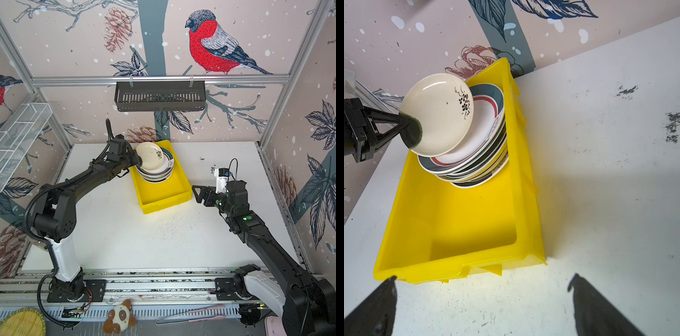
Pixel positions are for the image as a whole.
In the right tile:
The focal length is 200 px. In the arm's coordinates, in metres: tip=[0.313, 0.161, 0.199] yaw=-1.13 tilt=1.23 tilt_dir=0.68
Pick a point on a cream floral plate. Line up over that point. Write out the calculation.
Cream floral plate: pixel (439, 112)
Where the gripper would land: (576, 321)
Offset right in the image ≈ -0.137 m
Offset up in the image ≈ 0.311 m
Image right, in the arm's axes = (cos(yaw), sin(yaw)) = (cos(-1.13), sin(-1.13)) = (0.427, -0.904)
Image up, in the arm's axes = (-sin(yaw), cos(yaw)) = (0.904, 0.427)
Move = offset right × image right + offset up × image up = -0.137 × (0.427, -0.904) + 0.311 × (0.904, 0.427) = (0.223, 0.257) m
Target = tip + move = (0.313, 0.161) + (0.223, 0.257) = (0.536, 0.418) m
Length of the move = √(0.223² + 0.257²) = 0.340 m
Lined up before the move (within 0.02 m)? 0.340 ≥ 0.02, so no
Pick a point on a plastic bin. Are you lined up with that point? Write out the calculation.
Plastic bin: pixel (448, 233)
Where the gripper would land: (576, 321)
Offset right in the image ≈ -0.193 m
Offset up in the image ≈ 0.140 m
Image right, in the arm's axes = (cos(yaw), sin(yaw)) = (cos(-1.13), sin(-1.13)) = (0.427, -0.904)
Image up, in the arm's axes = (-sin(yaw), cos(yaw)) = (0.904, 0.427)
Move = offset right × image right + offset up × image up = -0.193 × (0.427, -0.904) + 0.140 × (0.904, 0.427) = (0.044, 0.234) m
Target = tip + move = (0.313, 0.161) + (0.044, 0.234) = (0.357, 0.395) m
Length of the move = √(0.044² + 0.234²) = 0.238 m
Lined up (within 0.02 m)? 0.238 ≥ 0.02, so no
